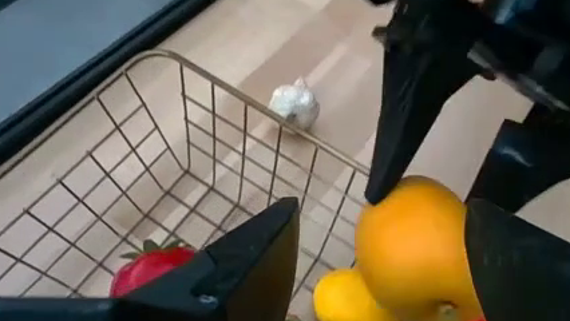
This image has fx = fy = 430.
Has pixel (x=332, y=95) got more than 66 centimeters of space between it and the camera? (yes/no)
no
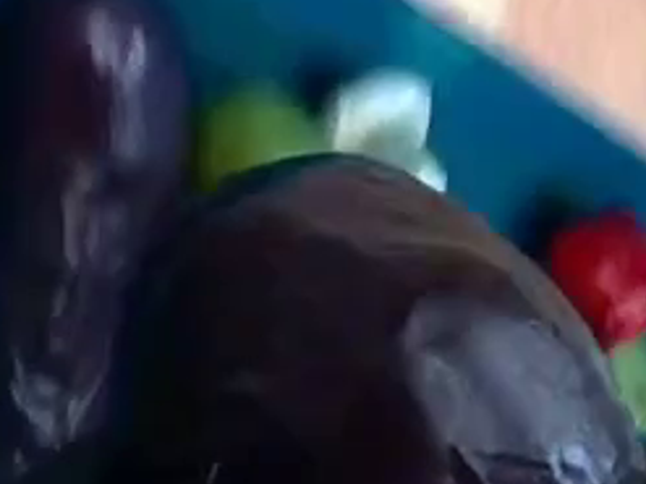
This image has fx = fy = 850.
Has pixel (x=163, y=362) got more than 19 centimeters of space between it and the camera? (yes/no)
no
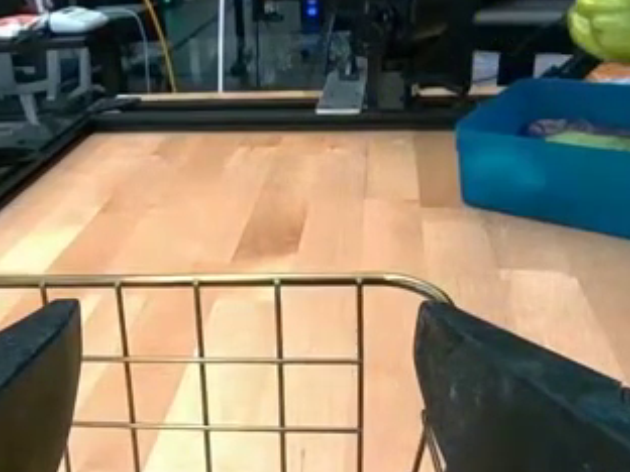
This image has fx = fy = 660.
Has pixel (x=348, y=126) got more than 200 centimeters of space between it and the camera? (yes/no)
no
